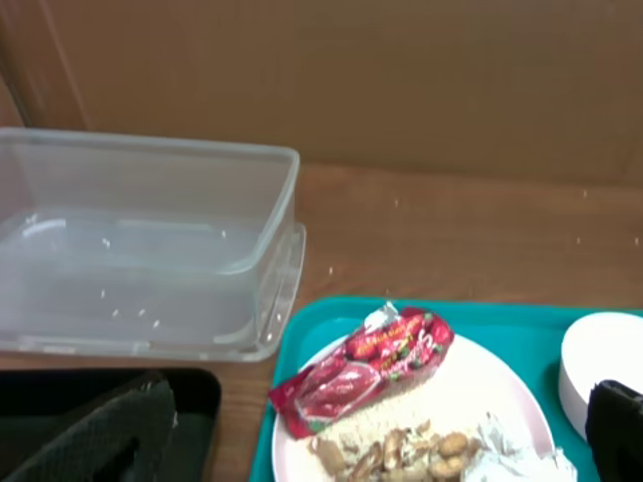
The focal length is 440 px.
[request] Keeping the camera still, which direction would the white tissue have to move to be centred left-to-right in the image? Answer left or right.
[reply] Left
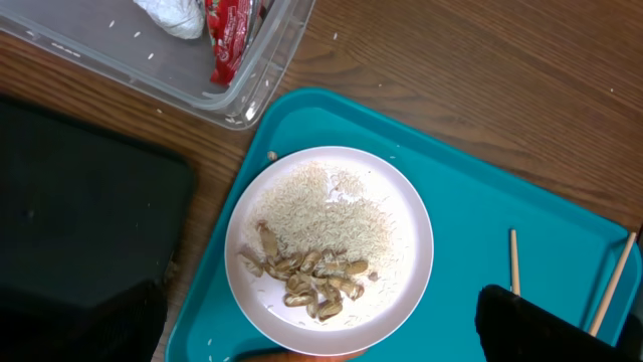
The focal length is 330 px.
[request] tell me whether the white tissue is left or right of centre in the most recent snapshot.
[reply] Left
